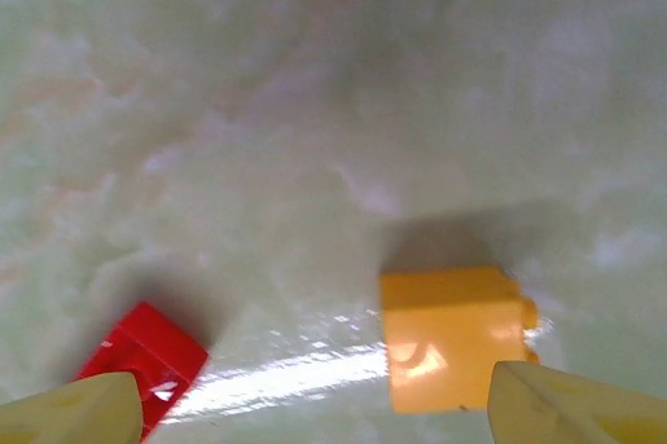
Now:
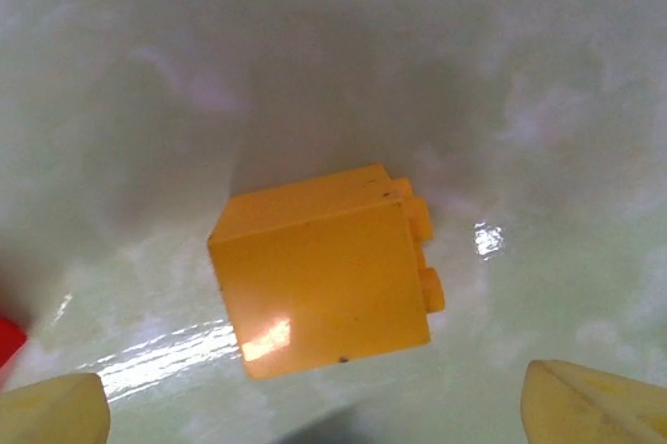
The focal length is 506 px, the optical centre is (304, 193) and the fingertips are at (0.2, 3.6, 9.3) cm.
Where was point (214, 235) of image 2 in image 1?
[385, 305]
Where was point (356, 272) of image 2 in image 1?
[483, 346]
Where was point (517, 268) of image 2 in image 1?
[592, 356]
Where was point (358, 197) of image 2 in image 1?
[488, 292]
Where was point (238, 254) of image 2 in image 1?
[403, 322]
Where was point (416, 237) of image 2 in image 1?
[524, 327]
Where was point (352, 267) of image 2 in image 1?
[481, 342]
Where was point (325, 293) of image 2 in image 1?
[459, 357]
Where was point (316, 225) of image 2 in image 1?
[460, 309]
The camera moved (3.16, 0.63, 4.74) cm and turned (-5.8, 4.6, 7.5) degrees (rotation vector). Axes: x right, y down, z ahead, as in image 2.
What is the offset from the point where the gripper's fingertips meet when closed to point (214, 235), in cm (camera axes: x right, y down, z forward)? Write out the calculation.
In image 1: (385, 305)
Lens distortion: small
Corrected for the turn = (385, 305) rotated by (5.8, -4.6, -7.5) degrees = (353, 243)
Parallax in x = 353 − 214 = 139 px
Pixels from centre = 353 − 304 = 49 px
Depth = (focal length × move right − pixels from centre × move ahead) ÷ parallax = (506 × 3.16 − 49 × 4.74) ÷ 139 = (1598.96 − 232.26) ÷ 139 = 1366.7 ÷ 139 = 9.8 cm
Right of the camera = (x − centre x) × depth ÷ focal length = (214 − 304) × 9.8 ÷ 506 = -1.7 cm
Down from the camera = (y − centre y) × depth ÷ focal length = (235 − 193) × 9.8 ÷ 506 = 0.8 cm
From the fingertips = (right, down, depth) − fingertips = (-1.7, 0.8, 9.8) − (0.2, 3.6, 9.3) = (-1.9, -2.8, 0.5) cm
Would the fingertips close on that exact spot? no
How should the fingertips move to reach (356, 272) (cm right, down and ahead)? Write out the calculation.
In image 1: (483, 346)
Lens distortion: small
Corrected for the turn = (483, 346) rotated by (5.8, -4.6, -7.5) degrees = (449, 268)
Parallax in x = 449 − 356 = 93 px
Pixels from centre = 449 − 304 = 145 px
Depth = (focal length × move right − pixels from centre × move ahead) ÷ parallax = (506 × 3.16 − 145 × 4.74) ÷ 93 = (1598.96 − 687.3) ÷ 93 = 911.66 ÷ 93 = 9.8 cm
Right of the camera = (x − centre x) × depth ÷ focal length = (356 − 304) × 9.8 ÷ 506 = 1.0 cm
Down from the camera = (y − centre y) × depth ÷ focal length = (272 − 193) × 9.8 ÷ 506 = 1.5 cm
From the fingertips = (right, down, depth) − fingertips = (1.0, 1.5, 9.8) − (0.2, 3.6, 9.3) = (0.8, -2.1, 0.5) cm
Would the fingertips close on that exact spot? maybe
